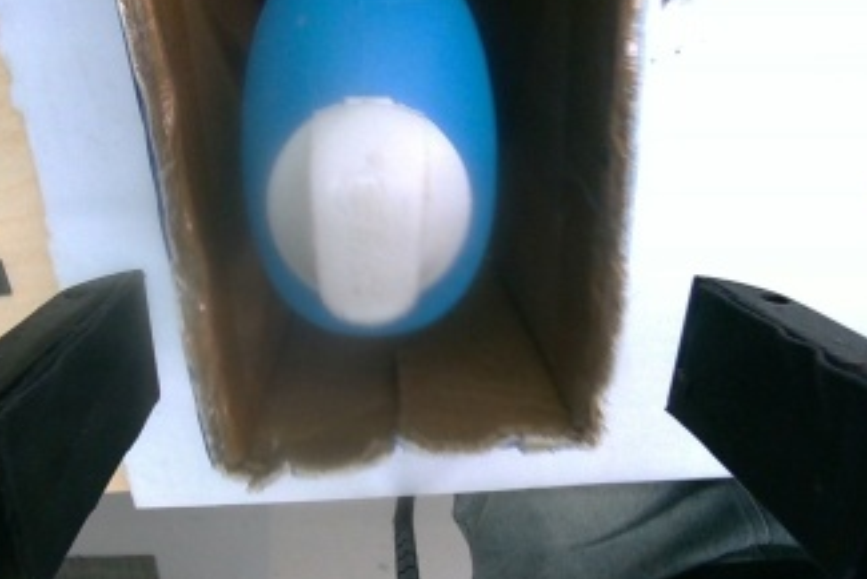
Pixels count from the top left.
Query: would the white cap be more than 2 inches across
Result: no
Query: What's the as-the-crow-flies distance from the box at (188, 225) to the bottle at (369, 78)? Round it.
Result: 2 inches
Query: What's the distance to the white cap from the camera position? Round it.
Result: 3 inches
